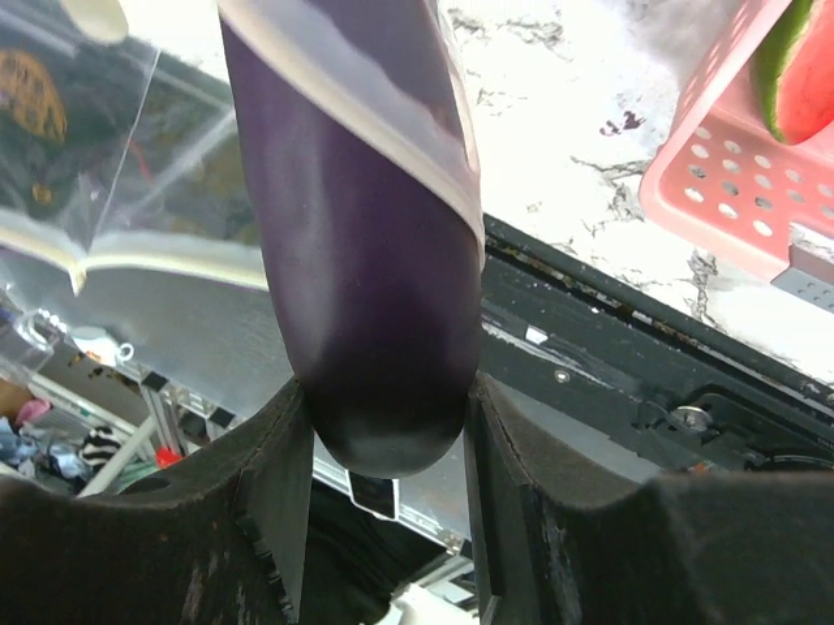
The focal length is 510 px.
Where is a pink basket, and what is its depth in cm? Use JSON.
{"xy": [722, 185], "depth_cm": 20.7}
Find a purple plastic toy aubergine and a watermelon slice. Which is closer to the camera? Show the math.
Purple plastic toy aubergine: pixel (372, 263), depth ≈ 10.2 cm
Watermelon slice: pixel (795, 57), depth ≈ 18.1 cm
Compare the depths: 10.2 < 18.1
Answer: purple plastic toy aubergine
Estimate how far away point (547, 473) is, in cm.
7.5
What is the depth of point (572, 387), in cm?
41.5
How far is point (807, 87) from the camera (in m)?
0.193
